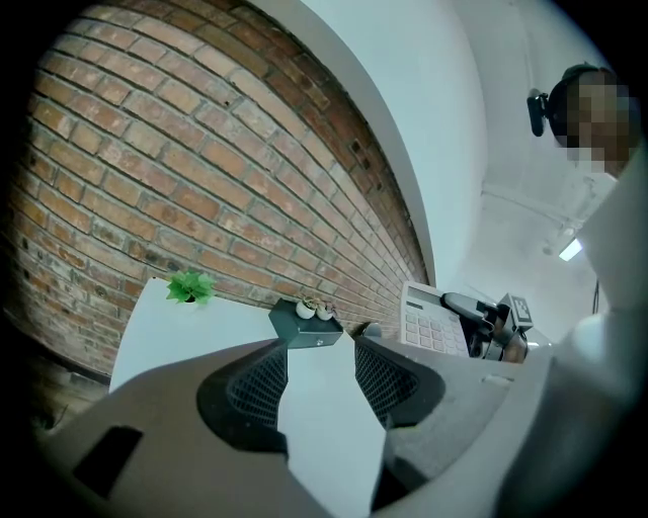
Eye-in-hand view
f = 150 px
Operator: What distance separates the point at 307,269 from the camera?
Robot: 56.7 centimetres
Operator: What distance separates the point at 310,223 from the camera?
Robot: 48.9 centimetres
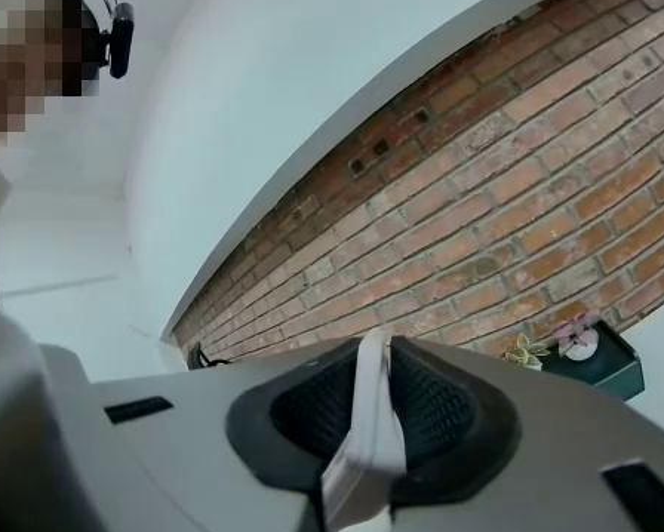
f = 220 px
Operator: What distance separates the point at 319,228 from the camera?
Robot: 64.9 centimetres
Operator: What distance separates the point at 466,282 from the camera?
Robot: 43.1 centimetres
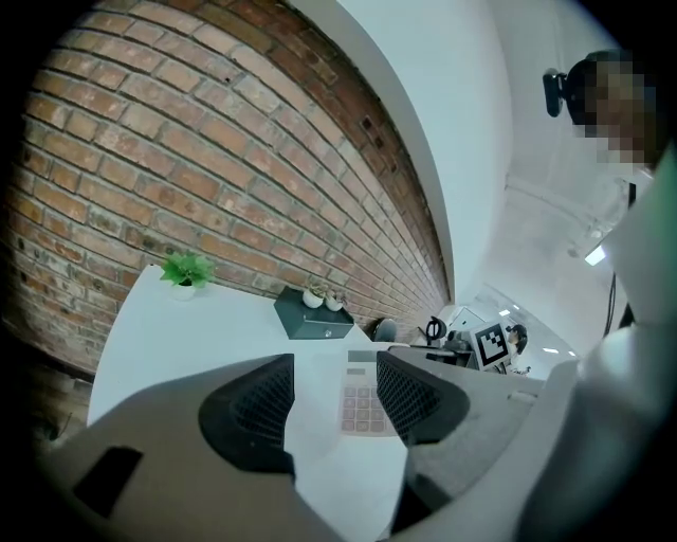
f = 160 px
Operator: What distance separates the point at 394,276 from the camera?
Robot: 95.0 centimetres
Operator: What distance separates the point at 287,221 from the camera?
Robot: 43.4 centimetres
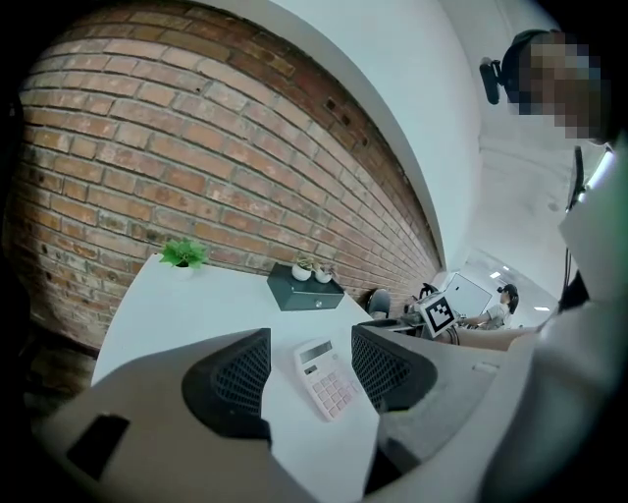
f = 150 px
Operator: What distance separates the point at 302,353 from the camera?
Robot: 25.5 centimetres
Operator: What distance separates the point at 190,163 from the camera?
Robot: 28.4 centimetres
